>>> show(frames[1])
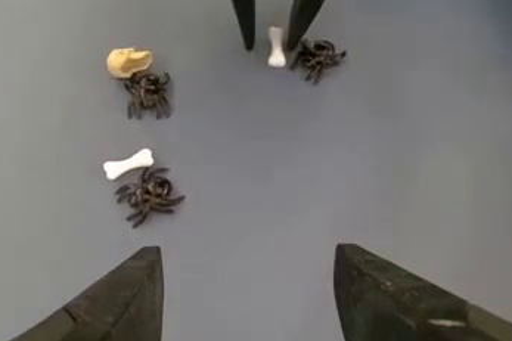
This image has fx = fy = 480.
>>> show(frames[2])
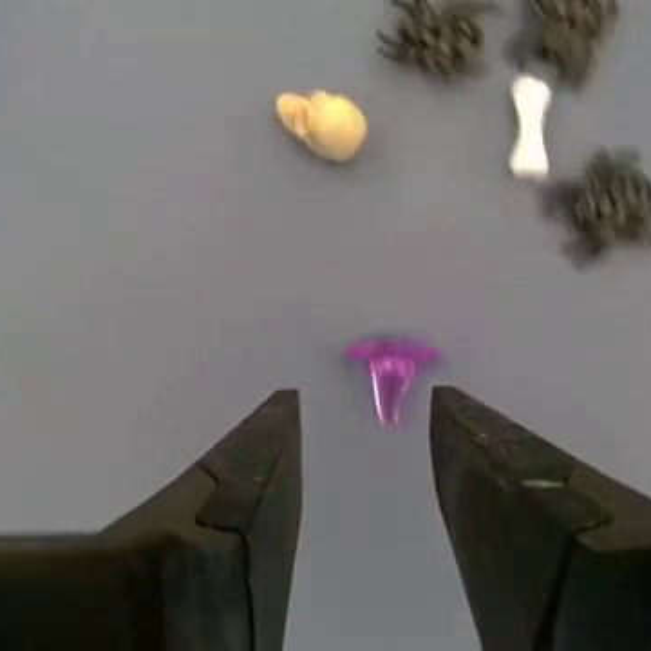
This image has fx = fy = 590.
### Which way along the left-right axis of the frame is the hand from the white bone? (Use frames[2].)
left

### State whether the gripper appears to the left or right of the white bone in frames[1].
right

